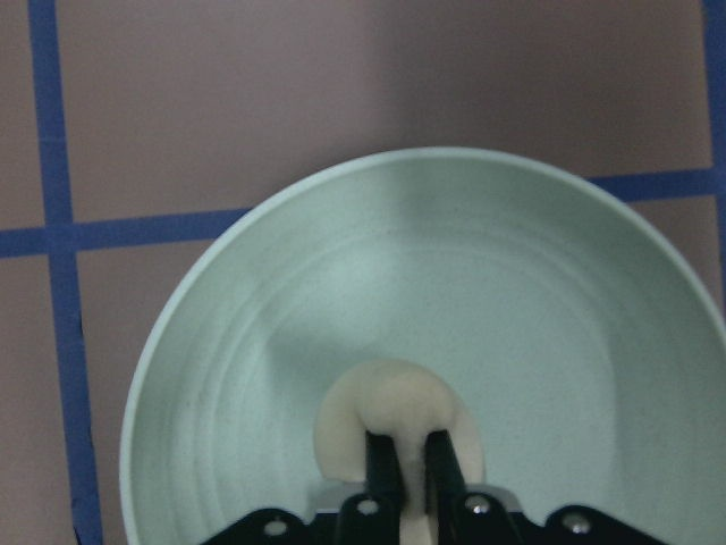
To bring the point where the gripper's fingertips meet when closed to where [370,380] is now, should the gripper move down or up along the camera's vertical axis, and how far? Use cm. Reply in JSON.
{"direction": "up", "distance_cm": 2.2}

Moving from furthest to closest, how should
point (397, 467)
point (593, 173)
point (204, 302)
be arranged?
point (593, 173) > point (204, 302) > point (397, 467)

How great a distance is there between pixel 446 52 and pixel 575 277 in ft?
0.300

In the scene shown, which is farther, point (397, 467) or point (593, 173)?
point (593, 173)

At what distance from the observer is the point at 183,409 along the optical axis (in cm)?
17.3

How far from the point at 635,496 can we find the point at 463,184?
126mm

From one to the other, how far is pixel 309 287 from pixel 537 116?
0.334 feet

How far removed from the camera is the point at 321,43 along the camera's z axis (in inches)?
7.32

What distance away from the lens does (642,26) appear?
0.188 meters

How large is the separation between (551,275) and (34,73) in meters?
0.195

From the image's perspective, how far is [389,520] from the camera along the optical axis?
0.111 m

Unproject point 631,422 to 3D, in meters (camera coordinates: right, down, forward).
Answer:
(0.093, 0.054, 0.185)

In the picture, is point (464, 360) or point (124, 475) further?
point (464, 360)

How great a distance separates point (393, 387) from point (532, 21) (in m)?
0.138

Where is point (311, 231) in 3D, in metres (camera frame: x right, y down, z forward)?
(-0.019, -0.013, 0.173)

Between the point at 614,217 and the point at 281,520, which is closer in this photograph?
the point at 281,520

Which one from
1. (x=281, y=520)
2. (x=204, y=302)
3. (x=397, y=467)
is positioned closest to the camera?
(x=281, y=520)

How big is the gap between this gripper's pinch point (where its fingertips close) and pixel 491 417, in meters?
0.042

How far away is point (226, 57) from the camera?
0.608 feet

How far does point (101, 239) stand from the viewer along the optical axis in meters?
0.185

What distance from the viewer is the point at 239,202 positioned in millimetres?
186

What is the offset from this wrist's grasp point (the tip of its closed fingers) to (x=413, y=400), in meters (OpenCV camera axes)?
(0.002, -0.018, 0.005)

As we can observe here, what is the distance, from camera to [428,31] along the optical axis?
0.612ft

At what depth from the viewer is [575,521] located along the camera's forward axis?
105 millimetres

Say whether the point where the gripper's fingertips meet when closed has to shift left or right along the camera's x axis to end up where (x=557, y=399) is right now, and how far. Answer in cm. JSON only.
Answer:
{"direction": "right", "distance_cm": 5.6}

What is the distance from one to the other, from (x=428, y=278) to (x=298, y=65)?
88 millimetres

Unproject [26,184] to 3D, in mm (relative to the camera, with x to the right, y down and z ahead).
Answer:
(-120, -31, 184)
